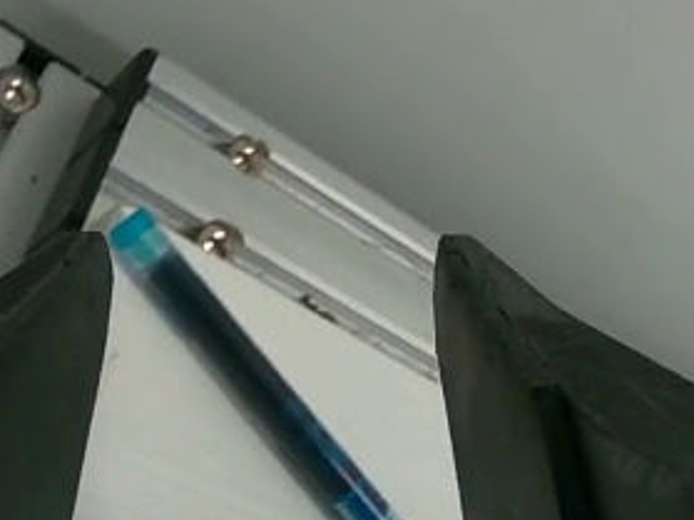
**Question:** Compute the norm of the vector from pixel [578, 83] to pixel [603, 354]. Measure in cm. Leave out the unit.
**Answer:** 19.4

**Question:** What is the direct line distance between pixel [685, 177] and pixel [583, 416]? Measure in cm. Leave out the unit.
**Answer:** 24.2

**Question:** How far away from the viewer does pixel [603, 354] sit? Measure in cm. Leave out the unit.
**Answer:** 9.6

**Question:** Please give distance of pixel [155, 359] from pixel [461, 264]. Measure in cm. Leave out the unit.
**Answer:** 9.8

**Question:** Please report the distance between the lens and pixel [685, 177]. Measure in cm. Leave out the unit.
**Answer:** 30.1

